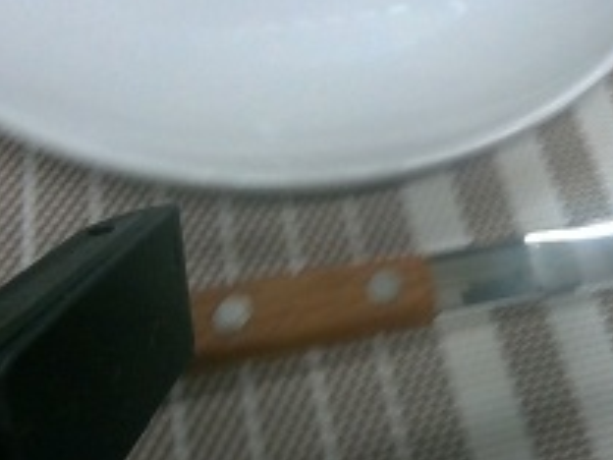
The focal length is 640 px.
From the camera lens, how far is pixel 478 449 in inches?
4.55

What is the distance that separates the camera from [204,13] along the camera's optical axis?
0.161 meters

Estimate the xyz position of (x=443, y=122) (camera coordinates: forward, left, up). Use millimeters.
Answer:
(129, -28, 22)

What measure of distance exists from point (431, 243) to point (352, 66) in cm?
4.8

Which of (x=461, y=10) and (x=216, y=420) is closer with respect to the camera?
(x=216, y=420)

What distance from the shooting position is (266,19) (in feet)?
0.522

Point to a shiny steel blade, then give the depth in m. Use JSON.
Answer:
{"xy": [502, 278], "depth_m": 0.125}

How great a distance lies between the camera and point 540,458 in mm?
114

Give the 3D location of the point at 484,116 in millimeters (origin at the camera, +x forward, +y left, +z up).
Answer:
(127, -37, 23)

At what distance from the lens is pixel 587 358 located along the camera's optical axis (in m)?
0.120

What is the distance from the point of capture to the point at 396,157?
0.122m

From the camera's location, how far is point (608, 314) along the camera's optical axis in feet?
0.404

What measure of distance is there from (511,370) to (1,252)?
10.3cm

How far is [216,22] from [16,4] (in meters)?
0.045

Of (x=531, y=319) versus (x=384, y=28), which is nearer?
(x=531, y=319)

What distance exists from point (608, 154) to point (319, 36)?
7.5 cm

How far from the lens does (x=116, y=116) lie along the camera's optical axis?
0.135 m
